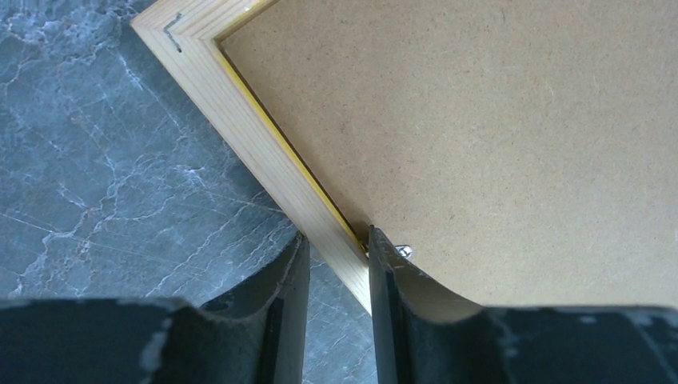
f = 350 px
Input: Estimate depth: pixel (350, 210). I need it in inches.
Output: Around 5.9 in.
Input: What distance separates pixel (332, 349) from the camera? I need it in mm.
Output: I'd say 194 mm.
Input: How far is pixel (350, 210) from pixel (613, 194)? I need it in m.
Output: Close to 0.127 m.
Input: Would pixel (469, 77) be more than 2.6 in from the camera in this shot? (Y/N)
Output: Y
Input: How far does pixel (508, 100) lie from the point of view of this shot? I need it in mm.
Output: It's 137 mm away.
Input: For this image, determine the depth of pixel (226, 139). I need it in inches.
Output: Looks like 4.6 in.
